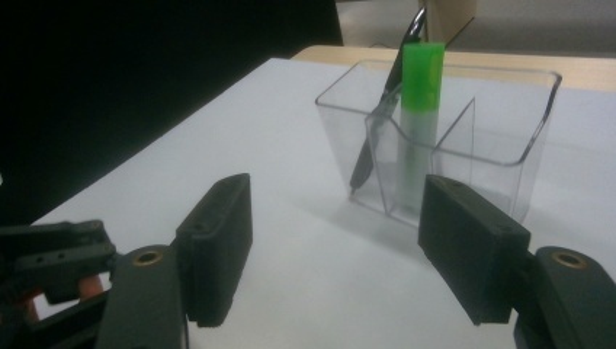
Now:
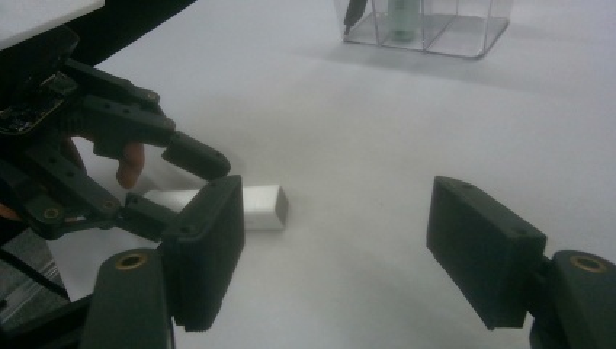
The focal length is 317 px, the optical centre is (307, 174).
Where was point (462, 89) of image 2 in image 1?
hidden
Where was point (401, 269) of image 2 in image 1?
out of view
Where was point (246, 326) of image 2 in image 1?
out of view
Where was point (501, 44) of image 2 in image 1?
hidden
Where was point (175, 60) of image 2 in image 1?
[176, 189]
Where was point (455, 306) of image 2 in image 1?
out of view
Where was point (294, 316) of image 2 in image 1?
out of view
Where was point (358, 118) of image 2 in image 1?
[364, 328]
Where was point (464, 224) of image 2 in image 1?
on the gripper
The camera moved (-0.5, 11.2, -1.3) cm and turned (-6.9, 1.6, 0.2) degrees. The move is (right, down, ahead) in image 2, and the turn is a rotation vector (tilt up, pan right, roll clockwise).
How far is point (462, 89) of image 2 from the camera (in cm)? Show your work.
Same point in image 1: hidden, so can't triangulate
Depth by eye ≈ 21.3 cm
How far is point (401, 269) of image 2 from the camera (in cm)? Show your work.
Same point in image 1: out of view, so can't triangulate
Depth by eye ≈ 14.8 cm
